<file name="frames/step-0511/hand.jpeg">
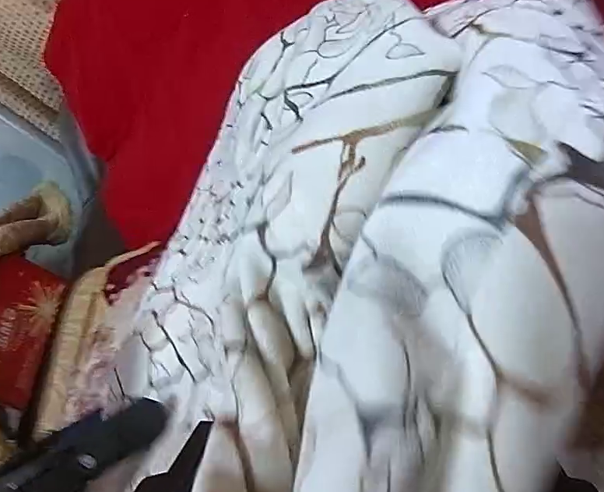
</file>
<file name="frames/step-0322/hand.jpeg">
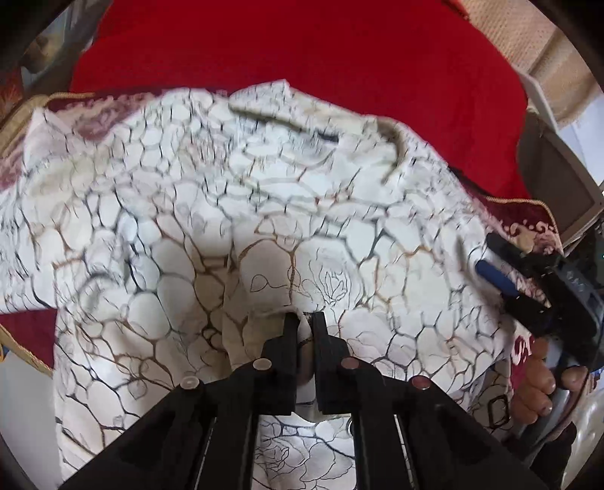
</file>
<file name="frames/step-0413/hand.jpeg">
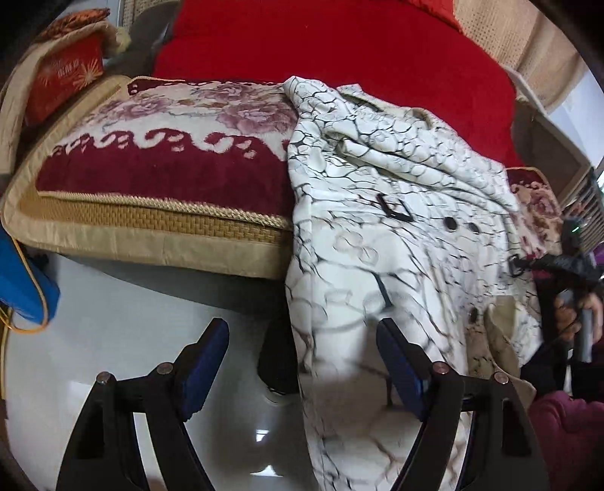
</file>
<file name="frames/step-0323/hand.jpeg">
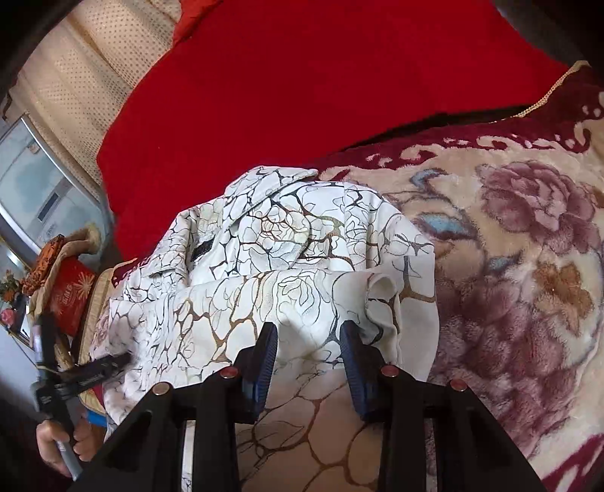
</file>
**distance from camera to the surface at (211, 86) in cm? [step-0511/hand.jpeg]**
I'd estimate 56.9 cm.

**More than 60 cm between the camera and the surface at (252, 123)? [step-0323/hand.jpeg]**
nope

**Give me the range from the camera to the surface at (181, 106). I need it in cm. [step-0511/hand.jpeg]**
Depth: 62.5 cm.

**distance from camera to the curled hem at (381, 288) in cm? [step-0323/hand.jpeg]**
The depth is 11.1 cm.

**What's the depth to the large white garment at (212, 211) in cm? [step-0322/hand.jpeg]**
Somewhere near 17.1 cm.

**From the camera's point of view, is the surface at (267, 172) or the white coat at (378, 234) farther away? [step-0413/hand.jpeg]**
My answer is the surface at (267, 172).

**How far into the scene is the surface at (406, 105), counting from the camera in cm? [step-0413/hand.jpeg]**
Roughly 51.5 cm.

